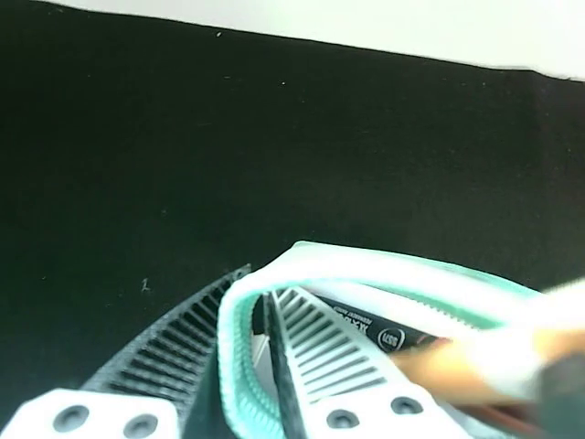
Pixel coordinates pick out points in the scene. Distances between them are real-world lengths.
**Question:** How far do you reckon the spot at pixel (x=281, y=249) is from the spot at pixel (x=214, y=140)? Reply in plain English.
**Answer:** Somewhere around 0.082 m.

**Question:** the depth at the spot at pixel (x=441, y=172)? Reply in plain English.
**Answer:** It's about 0.279 m away.

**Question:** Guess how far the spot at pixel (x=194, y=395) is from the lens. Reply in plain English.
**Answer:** 0.083 m, roughly.

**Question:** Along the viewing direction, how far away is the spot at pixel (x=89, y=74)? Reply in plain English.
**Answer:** Roughly 0.267 m.

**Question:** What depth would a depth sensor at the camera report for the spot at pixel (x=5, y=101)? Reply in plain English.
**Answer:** About 0.258 m.

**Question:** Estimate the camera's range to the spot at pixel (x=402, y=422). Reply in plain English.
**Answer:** 0.072 m.

